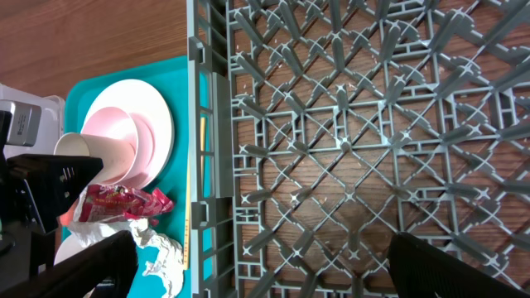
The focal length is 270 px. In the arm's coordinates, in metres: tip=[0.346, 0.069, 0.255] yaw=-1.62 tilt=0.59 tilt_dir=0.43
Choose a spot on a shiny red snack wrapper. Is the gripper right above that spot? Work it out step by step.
Shiny red snack wrapper: at (114, 203)
Where the gripper would land: (324, 193)
Gap right in the picture ≈ -0.300 m
Gap up in the picture ≈ -0.022 m
Picture right, in the arm's axes = (cos(yaw), sin(yaw)) = (cos(-1.62), sin(-1.62)) = (-0.049, -0.999)
Picture up, in the arm's axes = (-sin(yaw), cos(yaw)) = (0.999, -0.049)
Move = gap right × picture right + gap up × picture up = -0.300 × (-0.049, -0.999) + (-0.022) × (0.999, -0.049) = (-0.007, 0.301) m
Goal = tip + move = (0.346, 0.069) + (-0.007, 0.301) = (0.339, 0.370) m
Length of the move = √((-0.007)² + 0.301²) = 0.301 m
Lined up (within 0.02 m)? 0.301 ≥ 0.02, so no
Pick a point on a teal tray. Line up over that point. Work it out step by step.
Teal tray: at (164, 74)
Where the gripper would land: (324, 193)
Gap right in the picture ≈ -0.255 m
Gap up in the picture ≈ 0.186 m
Picture right, in the arm's axes = (cos(yaw), sin(yaw)) = (cos(-1.62), sin(-1.62)) = (-0.049, -0.999)
Picture up, in the arm's axes = (-sin(yaw), cos(yaw)) = (0.999, -0.049)
Move = gap right × picture right + gap up × picture up = -0.255 × (-0.049, -0.999) + 0.186 × (0.999, -0.049) = (0.198, 0.246) m
Goal = tip + move = (0.346, 0.069) + (0.198, 0.246) = (0.544, 0.315) m
Length of the move = √(0.198² + 0.246²) = 0.316 m
Already lined up (within 0.02 m)? 0.316 ≥ 0.02, so no
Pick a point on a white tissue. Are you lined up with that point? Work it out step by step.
White tissue: at (91, 232)
Where the gripper would land: (324, 193)
Gap right in the picture ≈ -0.317 m
Gap up in the picture ≈ -0.061 m
Picture right, in the arm's axes = (cos(yaw), sin(yaw)) = (cos(-1.62), sin(-1.62)) = (-0.049, -0.999)
Picture up, in the arm's axes = (-sin(yaw), cos(yaw)) = (0.999, -0.049)
Move = gap right × picture right + gap up × picture up = -0.317 × (-0.049, -0.999) + (-0.061) × (0.999, -0.049) = (-0.045, 0.320) m
Goal = tip + move = (0.346, 0.069) + (-0.045, 0.320) = (0.301, 0.389) m
Length of the move = √((-0.045)² + 0.320²) = 0.323 m
Lined up (within 0.02 m)? 0.323 ≥ 0.02, so no
